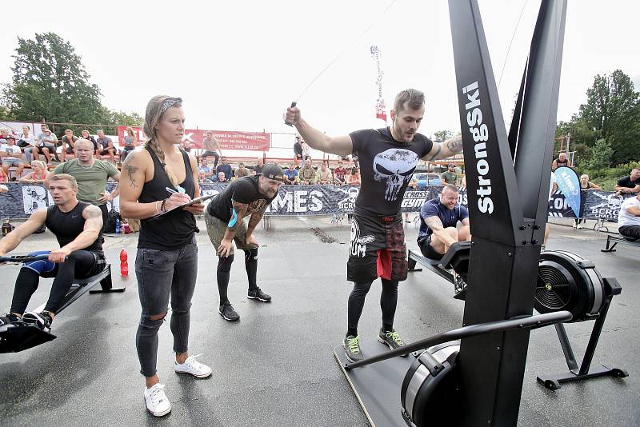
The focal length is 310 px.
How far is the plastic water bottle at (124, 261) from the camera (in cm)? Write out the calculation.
Edge pixels: (123, 248), (125, 277)
Real size ≈ 41.1 cm
Size in the image = √((125 − 123)² + (277 − 248)²) = 29 px
Depth = focal length × real size / size in the image = 310 × 41.1 / 29 = 439.3 cm
